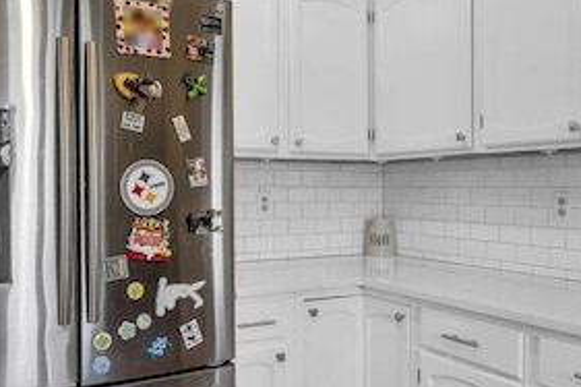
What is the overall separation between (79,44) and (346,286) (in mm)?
1370

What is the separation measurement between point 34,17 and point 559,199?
74.3 inches

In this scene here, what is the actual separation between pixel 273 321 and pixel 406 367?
50 centimetres

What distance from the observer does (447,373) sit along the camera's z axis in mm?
2135

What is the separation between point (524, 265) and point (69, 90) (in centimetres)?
183

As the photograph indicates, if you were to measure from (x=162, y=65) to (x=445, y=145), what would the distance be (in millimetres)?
1247

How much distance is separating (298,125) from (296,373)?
3.28 ft

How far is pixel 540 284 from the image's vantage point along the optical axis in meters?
2.34

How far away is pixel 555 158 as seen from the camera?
2395mm

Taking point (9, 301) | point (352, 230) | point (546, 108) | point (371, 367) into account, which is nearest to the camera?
point (9, 301)

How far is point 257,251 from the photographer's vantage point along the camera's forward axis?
9.48 ft

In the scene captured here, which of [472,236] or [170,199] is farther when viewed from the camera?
[472,236]

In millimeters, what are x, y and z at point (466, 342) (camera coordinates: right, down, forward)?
(561, 473, 2057)

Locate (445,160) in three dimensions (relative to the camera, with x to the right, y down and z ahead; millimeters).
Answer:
(700, -152, 2874)

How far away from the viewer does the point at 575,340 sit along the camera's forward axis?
1.73 m

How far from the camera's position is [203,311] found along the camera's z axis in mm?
1788

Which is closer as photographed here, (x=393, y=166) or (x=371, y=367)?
(x=371, y=367)

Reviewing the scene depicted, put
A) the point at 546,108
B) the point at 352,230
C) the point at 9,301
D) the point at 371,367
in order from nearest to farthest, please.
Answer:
the point at 9,301 < the point at 546,108 < the point at 371,367 < the point at 352,230

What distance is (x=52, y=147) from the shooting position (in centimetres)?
155

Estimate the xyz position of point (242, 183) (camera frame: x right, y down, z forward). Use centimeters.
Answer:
(-21, -5, 285)

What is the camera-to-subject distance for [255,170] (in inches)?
113

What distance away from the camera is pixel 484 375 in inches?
78.4

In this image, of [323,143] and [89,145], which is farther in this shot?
[323,143]
